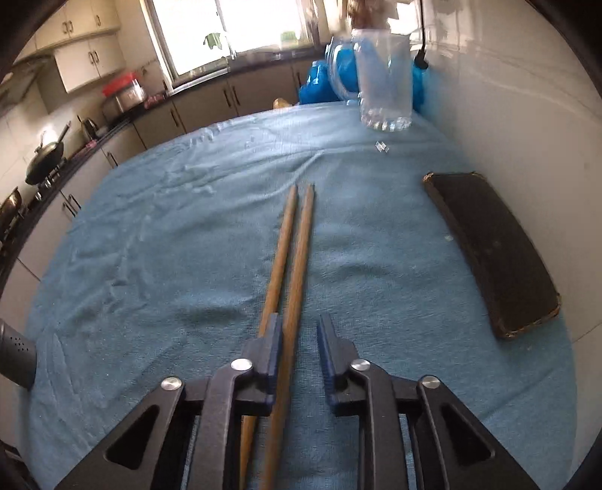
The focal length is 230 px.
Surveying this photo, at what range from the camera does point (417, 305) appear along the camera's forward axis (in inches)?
4.95

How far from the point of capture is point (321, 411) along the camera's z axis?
101mm

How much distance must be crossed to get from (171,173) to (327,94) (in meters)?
0.46

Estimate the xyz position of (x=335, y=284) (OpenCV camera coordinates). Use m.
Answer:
(0.025, 0.016, 0.144)

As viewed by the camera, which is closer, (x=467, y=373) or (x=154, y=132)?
(x=467, y=373)

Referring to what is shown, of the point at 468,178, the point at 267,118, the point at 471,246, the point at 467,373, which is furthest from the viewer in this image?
the point at 267,118

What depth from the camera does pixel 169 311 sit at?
0.497ft

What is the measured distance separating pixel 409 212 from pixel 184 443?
7.91 inches

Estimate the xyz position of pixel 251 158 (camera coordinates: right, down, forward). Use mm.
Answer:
(-57, -127, 266)

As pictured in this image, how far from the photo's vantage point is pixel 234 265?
0.17 meters

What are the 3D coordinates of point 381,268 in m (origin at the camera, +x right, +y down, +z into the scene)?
(0.056, 0.006, 0.145)

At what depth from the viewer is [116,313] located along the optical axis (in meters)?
0.16

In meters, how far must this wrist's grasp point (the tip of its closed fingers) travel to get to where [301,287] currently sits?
0.03

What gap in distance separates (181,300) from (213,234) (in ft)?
0.22

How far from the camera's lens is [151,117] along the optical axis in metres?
1.07

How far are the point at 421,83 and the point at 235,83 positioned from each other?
1051 millimetres

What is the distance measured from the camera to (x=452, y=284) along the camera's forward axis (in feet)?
0.42

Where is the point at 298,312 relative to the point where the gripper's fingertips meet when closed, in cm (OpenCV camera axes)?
(0.0, -0.5, 0.7)

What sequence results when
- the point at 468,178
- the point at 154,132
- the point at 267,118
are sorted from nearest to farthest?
the point at 468,178
the point at 267,118
the point at 154,132

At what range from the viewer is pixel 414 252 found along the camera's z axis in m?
0.15

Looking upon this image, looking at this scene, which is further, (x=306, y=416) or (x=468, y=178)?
(x=468, y=178)

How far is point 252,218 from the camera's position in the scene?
0.20 m

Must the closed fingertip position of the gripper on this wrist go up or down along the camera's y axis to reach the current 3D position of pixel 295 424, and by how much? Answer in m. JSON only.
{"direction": "down", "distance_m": 0.049}

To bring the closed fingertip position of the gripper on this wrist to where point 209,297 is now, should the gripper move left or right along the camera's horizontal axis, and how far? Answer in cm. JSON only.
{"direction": "left", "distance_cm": 6.3}

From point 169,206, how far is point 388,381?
26.7 cm

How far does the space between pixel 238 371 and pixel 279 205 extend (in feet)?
0.51

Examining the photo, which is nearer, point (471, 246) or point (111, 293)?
point (471, 246)
